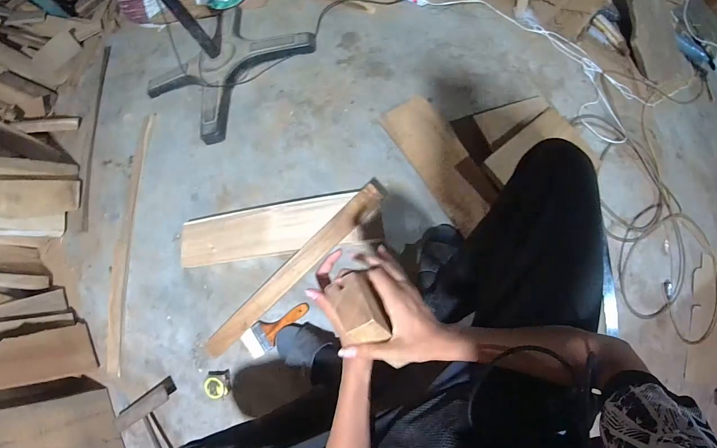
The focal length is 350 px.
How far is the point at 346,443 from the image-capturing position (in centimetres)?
37.9

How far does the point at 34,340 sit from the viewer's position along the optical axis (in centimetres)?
65.1

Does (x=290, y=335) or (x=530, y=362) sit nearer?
(x=530, y=362)

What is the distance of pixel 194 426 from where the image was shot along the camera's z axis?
2.394 ft

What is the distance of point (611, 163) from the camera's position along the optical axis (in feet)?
2.572

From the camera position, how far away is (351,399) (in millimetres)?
409

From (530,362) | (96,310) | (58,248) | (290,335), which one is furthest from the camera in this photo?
(58,248)

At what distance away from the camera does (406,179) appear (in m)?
0.853

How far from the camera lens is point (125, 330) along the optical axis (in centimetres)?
82.8

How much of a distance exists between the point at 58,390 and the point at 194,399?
0.486 metres

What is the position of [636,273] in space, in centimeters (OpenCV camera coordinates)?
(75.6, 9.8, 70.2)

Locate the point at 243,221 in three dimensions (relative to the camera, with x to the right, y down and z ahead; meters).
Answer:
(-0.288, -0.009, 0.843)

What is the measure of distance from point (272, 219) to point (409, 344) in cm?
56.0

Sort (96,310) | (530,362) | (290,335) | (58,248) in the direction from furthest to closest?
(58,248), (96,310), (290,335), (530,362)

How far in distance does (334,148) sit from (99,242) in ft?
2.697

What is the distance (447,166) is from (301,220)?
1.246 ft

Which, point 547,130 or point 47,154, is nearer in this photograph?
point 547,130

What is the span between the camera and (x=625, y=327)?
67.4 centimetres

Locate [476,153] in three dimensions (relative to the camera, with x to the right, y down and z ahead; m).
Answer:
(0.296, -0.181, 0.823)

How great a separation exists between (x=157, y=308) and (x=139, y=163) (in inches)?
19.27

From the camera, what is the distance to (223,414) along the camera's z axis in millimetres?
738

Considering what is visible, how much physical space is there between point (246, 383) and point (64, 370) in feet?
2.010
